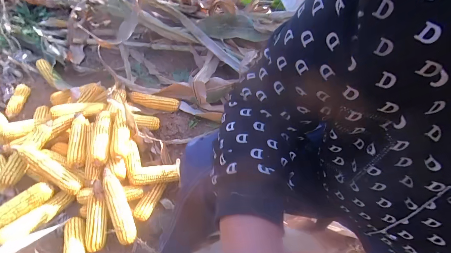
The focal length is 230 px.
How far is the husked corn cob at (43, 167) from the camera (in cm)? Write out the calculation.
Opposite edges: (16, 145), (79, 191)
Actual span ≈ 24.2 cm
Span in the image = sqrt((79 - 16)^2 + (191 - 145)^2) = 78 px
Distance from the camera = focal length * actual span / span in the image = 230 * 24.2 / 78 = 71.4 cm
